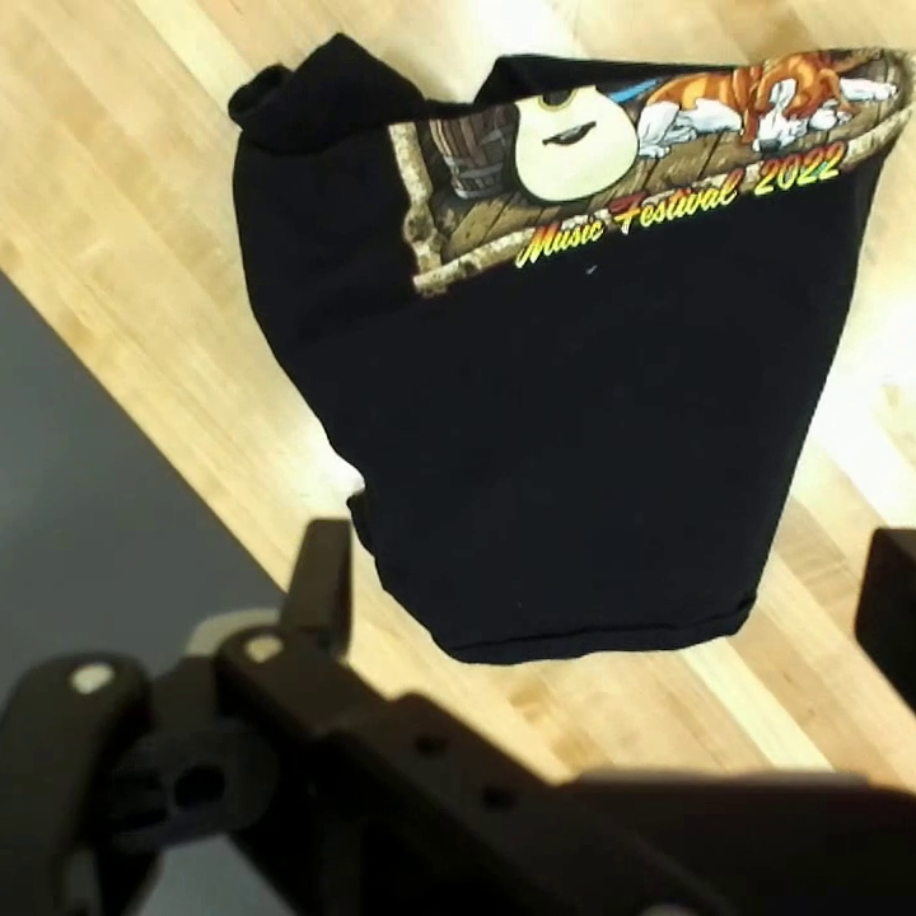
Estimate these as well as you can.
Does the black garment stretch wider than 10 cm? Answer yes or no. -> Yes
